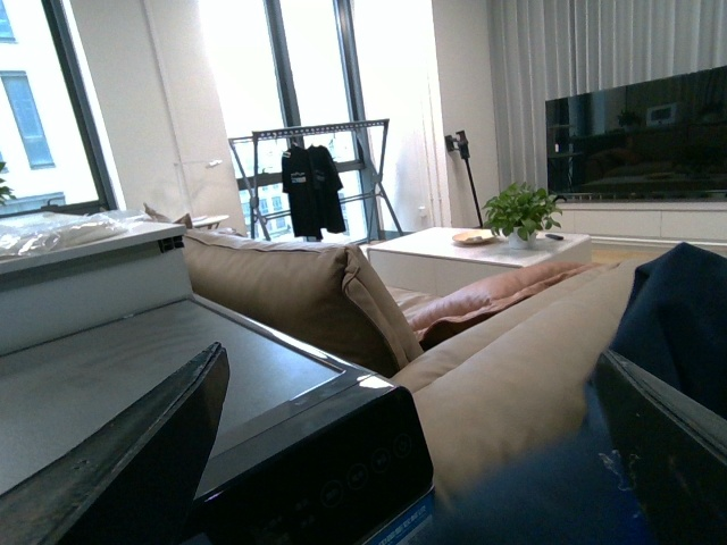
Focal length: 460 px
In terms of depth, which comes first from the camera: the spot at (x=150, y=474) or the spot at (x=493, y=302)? spot at (x=150, y=474)
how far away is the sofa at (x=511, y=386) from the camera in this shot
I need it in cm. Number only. 57.8
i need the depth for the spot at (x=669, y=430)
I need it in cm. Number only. 7.7
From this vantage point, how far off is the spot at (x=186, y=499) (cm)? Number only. 8.5
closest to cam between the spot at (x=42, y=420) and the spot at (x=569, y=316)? spot at (x=42, y=420)
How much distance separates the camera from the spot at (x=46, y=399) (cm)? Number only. 42.5
